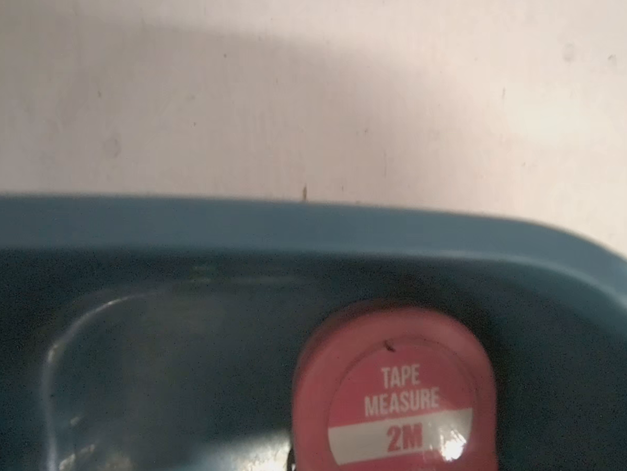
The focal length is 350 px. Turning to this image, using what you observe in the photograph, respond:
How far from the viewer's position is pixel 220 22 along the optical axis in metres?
0.110

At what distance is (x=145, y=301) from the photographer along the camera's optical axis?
10.6cm

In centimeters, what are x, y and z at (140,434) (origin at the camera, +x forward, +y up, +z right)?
(10.6, -5.9, -5.4)

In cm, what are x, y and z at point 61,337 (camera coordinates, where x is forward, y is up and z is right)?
(10.3, -2.9, -7.3)

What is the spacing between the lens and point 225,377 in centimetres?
10.8

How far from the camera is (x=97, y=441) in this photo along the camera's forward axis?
105 mm

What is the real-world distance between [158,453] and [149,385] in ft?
0.070

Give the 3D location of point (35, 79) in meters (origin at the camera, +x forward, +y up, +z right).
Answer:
(0.106, 0.039, -0.076)

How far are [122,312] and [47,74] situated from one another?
0.211ft

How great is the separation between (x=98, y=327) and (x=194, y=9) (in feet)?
0.296

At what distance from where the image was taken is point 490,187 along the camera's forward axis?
118mm

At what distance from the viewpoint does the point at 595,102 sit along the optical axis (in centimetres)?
12.0

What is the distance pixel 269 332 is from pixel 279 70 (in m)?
0.074

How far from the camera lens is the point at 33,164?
0.106m

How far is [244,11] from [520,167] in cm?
9.8

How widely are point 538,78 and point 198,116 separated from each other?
0.109 metres

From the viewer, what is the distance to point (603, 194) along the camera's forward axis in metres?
0.121

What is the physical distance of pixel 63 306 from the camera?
10.1 centimetres
